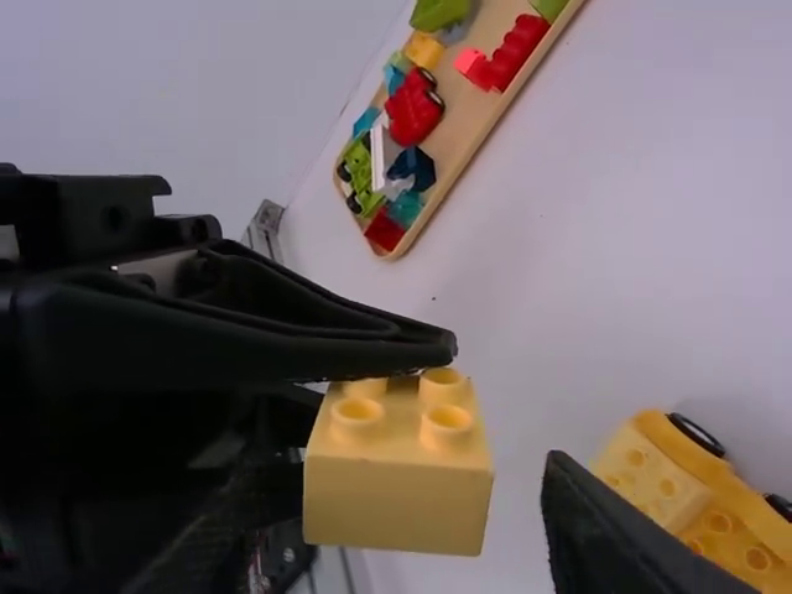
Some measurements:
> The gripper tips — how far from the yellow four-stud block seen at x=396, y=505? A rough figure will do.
Approx. 1 cm.
